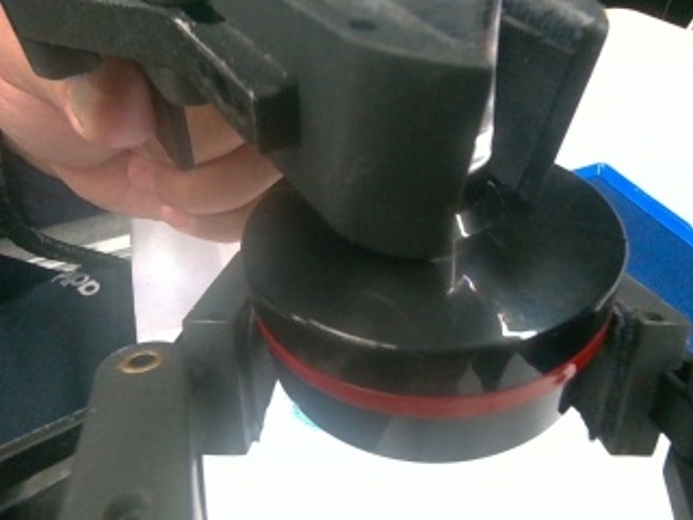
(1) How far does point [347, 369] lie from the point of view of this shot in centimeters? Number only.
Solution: 6.7
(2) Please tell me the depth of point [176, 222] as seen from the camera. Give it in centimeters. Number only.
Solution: 16.1
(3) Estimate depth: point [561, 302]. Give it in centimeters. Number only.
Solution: 6.4
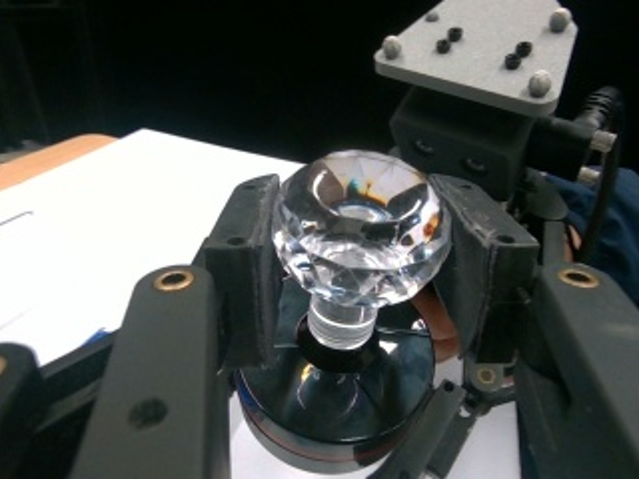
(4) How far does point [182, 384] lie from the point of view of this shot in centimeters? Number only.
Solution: 5.5
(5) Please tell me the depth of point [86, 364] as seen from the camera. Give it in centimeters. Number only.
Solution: 7.2
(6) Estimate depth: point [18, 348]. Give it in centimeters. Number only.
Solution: 6.3
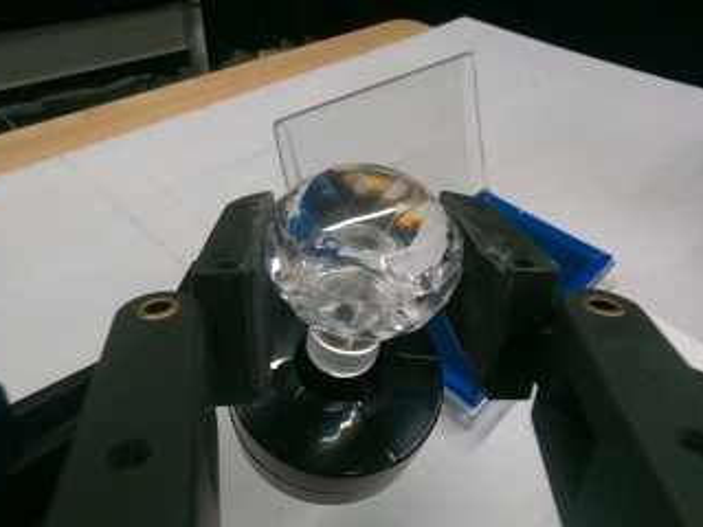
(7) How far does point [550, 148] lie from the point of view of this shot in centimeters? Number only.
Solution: 38.3
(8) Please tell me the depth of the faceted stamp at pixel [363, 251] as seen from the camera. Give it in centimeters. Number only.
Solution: 9.0
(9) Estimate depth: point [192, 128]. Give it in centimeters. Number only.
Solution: 36.6
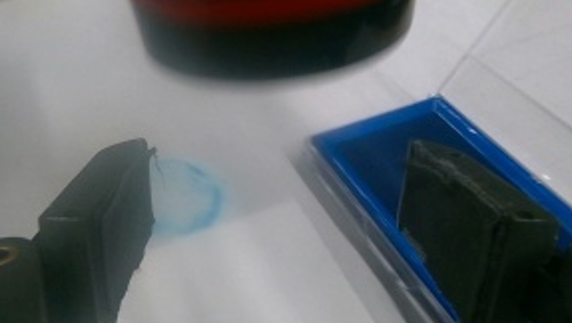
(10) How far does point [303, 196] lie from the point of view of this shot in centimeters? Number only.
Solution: 20.7
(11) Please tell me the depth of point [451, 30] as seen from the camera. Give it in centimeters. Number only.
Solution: 32.9
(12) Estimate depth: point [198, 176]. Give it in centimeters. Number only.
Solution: 20.7
